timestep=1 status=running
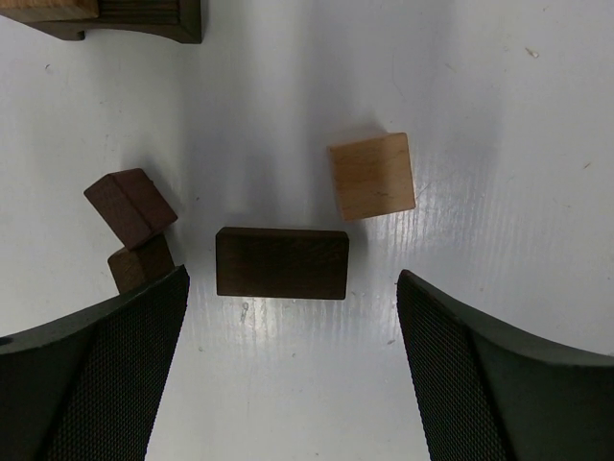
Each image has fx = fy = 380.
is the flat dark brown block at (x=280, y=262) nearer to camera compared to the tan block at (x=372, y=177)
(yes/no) No.
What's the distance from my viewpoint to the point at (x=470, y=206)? Approx. 18 centimeters.
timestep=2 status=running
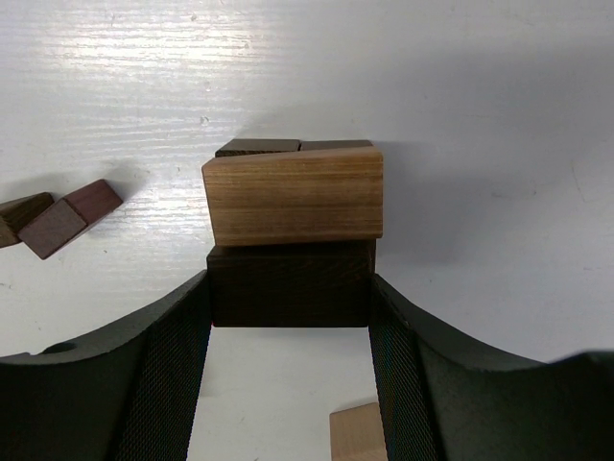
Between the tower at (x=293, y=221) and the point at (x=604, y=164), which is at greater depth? The point at (x=604, y=164).
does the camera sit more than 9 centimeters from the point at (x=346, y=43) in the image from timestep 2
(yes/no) Yes.
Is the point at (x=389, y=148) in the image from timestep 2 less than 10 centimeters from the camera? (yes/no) No.
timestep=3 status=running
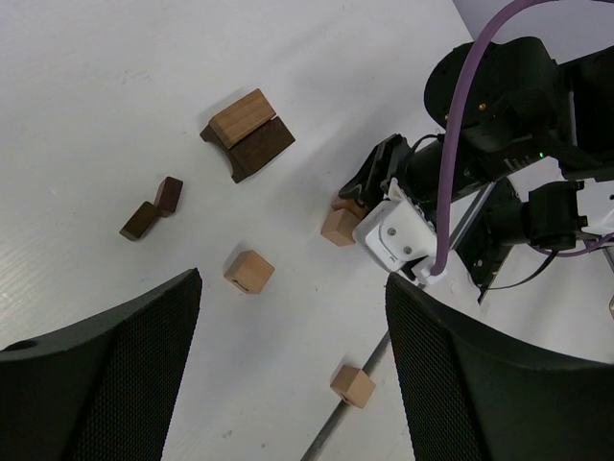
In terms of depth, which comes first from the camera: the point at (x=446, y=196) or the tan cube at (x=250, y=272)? The point at (x=446, y=196).
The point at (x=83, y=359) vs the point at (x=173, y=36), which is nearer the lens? The point at (x=83, y=359).
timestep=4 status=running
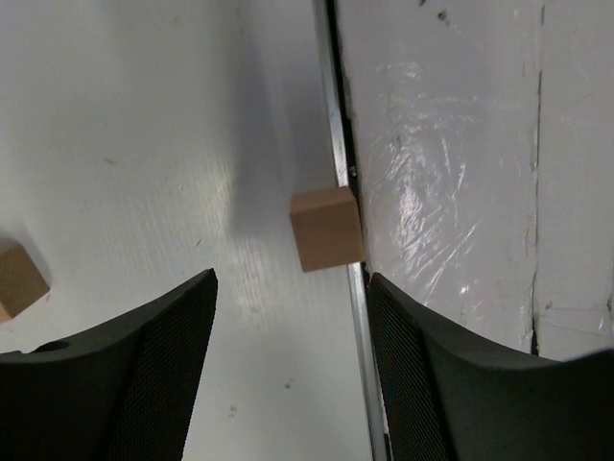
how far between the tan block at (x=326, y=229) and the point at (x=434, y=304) Approx. 9 centimeters.
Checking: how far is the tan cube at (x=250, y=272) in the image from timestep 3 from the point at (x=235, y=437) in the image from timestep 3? Approx. 15 centimeters.
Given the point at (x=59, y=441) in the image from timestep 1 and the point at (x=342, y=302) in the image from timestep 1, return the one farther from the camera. The point at (x=342, y=302) in the image from timestep 1.
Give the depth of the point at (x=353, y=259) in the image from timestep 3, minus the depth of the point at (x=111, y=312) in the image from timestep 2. 25 centimeters.
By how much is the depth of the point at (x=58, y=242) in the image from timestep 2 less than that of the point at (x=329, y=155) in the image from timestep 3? 30 centimeters.
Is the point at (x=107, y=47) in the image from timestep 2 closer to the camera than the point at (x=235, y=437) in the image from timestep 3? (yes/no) Yes.
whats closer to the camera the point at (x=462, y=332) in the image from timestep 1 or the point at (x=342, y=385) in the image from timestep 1 The point at (x=462, y=332) in the image from timestep 1.
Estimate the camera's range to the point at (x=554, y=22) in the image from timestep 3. Approx. 61 centimeters.
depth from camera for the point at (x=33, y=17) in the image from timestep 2 Approx. 15 centimeters.
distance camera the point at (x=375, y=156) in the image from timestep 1 Approx. 14 centimeters.
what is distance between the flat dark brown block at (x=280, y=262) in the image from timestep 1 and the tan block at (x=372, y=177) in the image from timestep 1 Approx. 6 centimeters.
